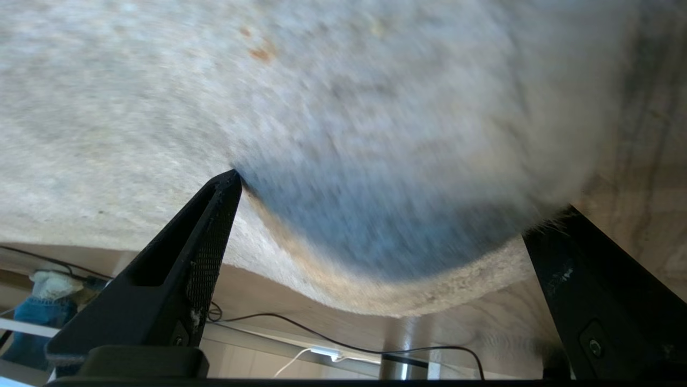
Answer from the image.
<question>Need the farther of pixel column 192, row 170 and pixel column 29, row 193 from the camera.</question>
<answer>Farther: pixel column 29, row 193</answer>
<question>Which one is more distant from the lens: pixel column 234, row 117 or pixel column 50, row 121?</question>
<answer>Looks like pixel column 50, row 121.</answer>
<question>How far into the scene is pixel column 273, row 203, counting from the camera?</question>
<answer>Looks like 194 mm.</answer>
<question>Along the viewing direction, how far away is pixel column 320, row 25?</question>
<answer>Its depth is about 94 mm.</answer>
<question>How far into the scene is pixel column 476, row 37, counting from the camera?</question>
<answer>Pixel column 476, row 37 sits about 85 mm away.</answer>
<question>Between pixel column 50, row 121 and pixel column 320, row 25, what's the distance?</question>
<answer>Just about 150 mm.</answer>
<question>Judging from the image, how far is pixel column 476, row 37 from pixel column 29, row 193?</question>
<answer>I get 357 mm.</answer>
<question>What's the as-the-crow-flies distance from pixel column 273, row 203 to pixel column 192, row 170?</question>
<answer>It's about 46 mm.</answer>
